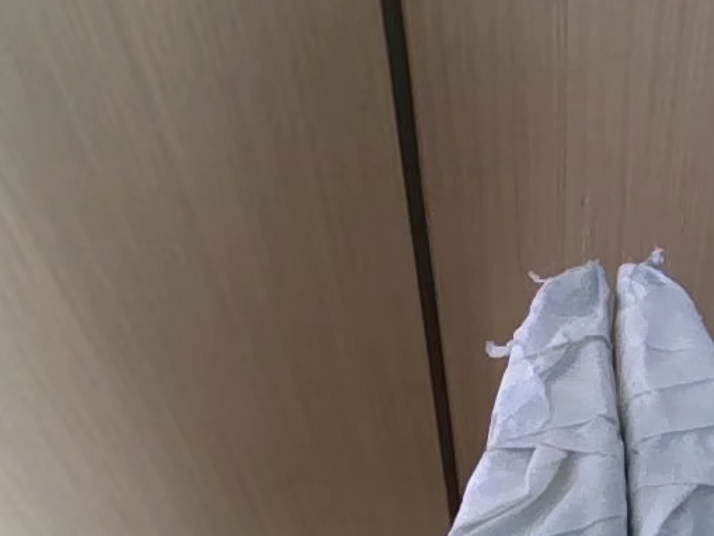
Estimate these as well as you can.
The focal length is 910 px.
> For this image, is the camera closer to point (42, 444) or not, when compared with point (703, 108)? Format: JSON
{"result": false}
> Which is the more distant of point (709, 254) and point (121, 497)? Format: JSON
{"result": "point (121, 497)"}
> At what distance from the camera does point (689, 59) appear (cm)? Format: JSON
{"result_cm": 29.5}
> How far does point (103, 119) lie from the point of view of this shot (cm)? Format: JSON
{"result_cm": 37.0}
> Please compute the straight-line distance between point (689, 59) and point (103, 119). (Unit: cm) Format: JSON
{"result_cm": 21.7}
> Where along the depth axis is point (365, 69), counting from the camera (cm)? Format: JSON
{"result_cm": 32.8}
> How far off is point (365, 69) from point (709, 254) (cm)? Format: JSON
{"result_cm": 14.9}
